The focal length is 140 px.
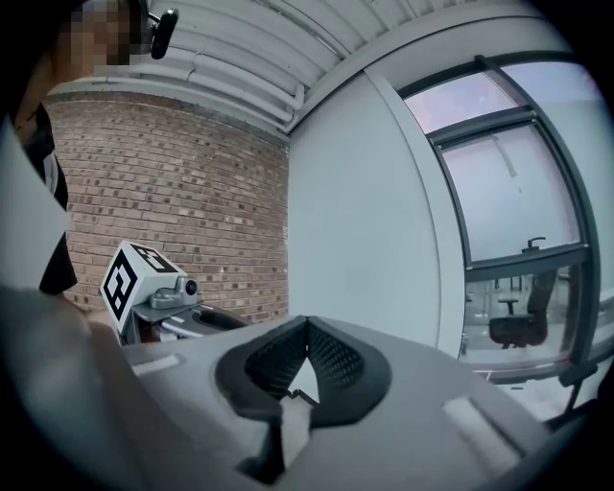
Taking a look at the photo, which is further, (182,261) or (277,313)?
(277,313)

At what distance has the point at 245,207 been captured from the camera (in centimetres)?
104.6

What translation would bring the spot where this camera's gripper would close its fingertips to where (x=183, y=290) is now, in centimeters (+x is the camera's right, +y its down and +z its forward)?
(-13.5, -0.3, 2.4)

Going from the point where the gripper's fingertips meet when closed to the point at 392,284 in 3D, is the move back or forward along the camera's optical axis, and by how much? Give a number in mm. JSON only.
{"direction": "forward", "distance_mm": 493}

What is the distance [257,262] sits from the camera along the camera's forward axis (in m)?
1.060

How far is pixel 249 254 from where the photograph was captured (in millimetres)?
1026

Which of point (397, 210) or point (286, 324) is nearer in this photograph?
point (286, 324)

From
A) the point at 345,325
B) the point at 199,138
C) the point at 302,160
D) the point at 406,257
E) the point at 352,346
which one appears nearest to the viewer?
the point at 352,346

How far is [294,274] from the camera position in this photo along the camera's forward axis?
3.791 feet

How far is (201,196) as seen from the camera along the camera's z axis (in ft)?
2.742

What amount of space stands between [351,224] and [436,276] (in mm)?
496

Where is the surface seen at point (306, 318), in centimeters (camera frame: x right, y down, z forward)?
(-0.2, 5.7, 10.6)

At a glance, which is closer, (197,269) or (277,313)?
(197,269)

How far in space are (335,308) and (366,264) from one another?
33.1 cm

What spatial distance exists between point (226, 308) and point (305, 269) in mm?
614

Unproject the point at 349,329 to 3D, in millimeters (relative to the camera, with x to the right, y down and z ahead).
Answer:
(28, 56, 88)

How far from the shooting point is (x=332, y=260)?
88.1 centimetres

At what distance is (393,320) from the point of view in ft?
1.861

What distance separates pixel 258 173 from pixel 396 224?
3.755 feet

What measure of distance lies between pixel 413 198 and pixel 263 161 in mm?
1238

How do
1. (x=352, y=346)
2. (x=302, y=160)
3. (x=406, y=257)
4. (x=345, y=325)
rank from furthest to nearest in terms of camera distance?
(x=302, y=160) > (x=406, y=257) > (x=345, y=325) > (x=352, y=346)

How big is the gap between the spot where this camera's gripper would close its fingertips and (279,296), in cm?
112.0

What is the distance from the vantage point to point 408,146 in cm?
56.5

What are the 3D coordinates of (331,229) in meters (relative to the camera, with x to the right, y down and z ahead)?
(0.146, -0.105, 0.913)

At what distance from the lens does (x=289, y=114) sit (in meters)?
1.063

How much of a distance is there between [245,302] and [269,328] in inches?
40.12

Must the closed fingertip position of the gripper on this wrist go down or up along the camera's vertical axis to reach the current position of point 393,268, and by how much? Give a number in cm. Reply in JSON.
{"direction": "down", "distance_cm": 4.8}
